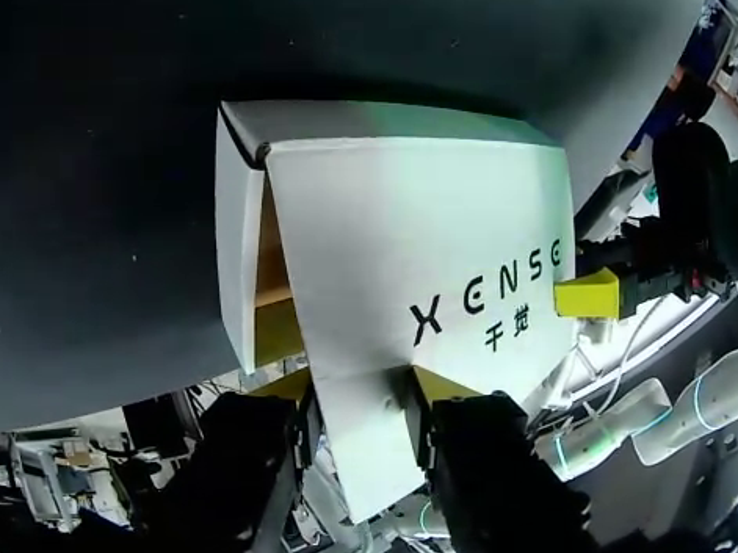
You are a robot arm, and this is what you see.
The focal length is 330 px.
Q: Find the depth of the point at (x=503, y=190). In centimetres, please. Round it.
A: 14 centimetres.
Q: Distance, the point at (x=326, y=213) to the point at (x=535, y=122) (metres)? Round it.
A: 0.21 metres.
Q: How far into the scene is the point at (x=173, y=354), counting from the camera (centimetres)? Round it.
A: 20 centimetres.
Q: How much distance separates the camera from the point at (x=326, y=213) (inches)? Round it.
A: 3 inches.
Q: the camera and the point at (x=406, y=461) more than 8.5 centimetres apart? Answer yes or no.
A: Yes.
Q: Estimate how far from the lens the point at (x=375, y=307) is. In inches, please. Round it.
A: 4 inches.
